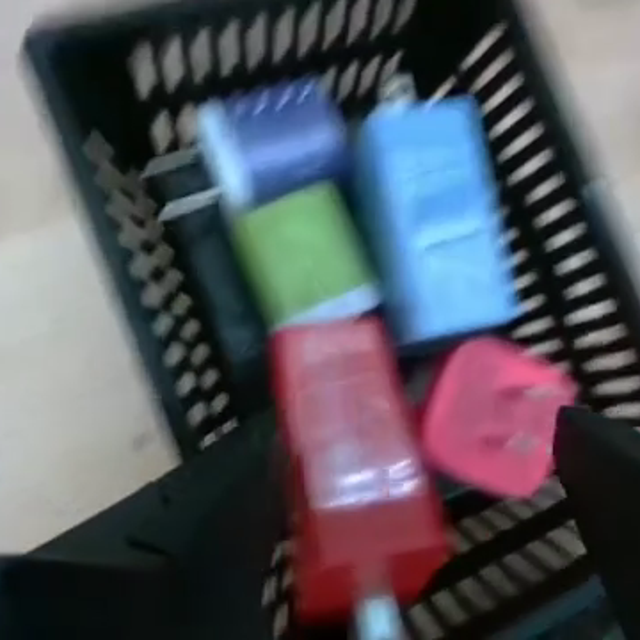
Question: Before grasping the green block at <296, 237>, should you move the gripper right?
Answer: no

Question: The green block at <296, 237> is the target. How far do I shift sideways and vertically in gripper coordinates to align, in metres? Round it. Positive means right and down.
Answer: -0.03, -0.03

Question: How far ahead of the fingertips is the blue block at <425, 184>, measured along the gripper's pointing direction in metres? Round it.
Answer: 0.05

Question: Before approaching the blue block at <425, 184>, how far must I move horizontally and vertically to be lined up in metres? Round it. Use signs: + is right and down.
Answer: 0.00, -0.04

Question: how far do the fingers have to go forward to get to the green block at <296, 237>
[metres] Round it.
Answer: 0.05

